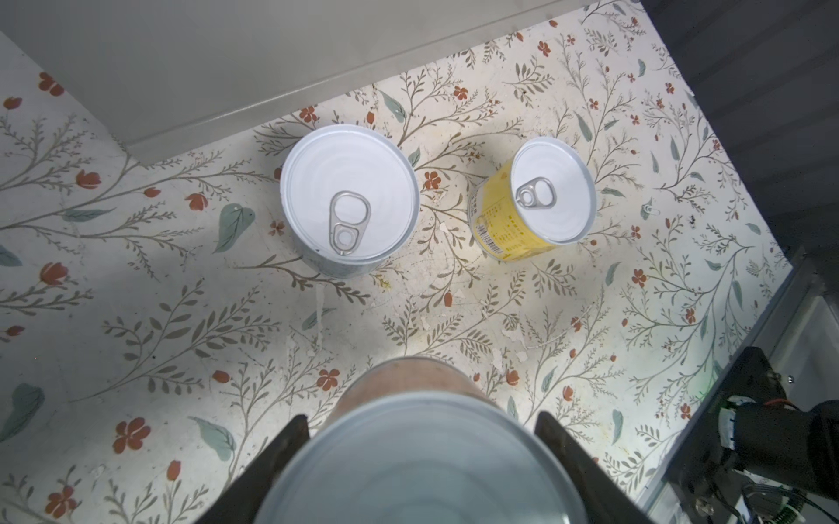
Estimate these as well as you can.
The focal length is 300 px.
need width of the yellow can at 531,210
Looks like 6.6 cm.
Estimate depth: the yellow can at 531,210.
Looks like 20.0 cm.
